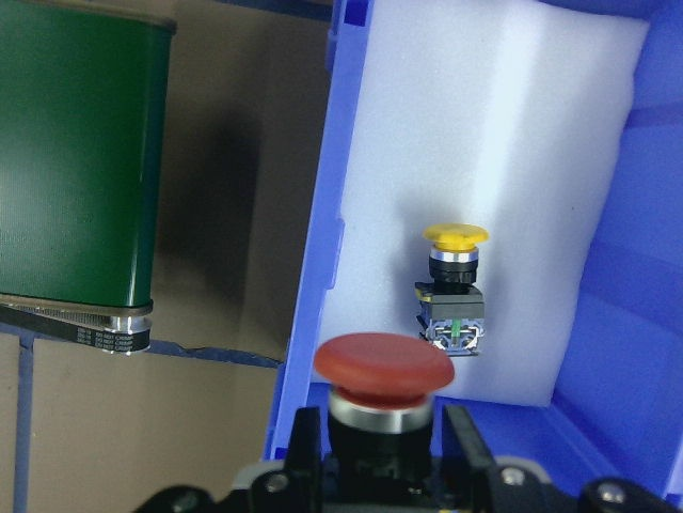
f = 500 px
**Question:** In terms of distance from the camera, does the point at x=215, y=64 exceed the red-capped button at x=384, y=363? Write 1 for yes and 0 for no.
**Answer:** 1

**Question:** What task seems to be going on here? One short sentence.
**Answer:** The gripper seems to be moving push buttons into or out of a bin.

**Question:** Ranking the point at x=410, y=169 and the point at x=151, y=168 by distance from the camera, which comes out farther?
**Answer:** point at x=410, y=169

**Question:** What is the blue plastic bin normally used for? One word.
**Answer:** Storage

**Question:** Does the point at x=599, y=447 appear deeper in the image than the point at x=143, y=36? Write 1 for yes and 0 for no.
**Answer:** 1

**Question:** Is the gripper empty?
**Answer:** No, it's holding something.

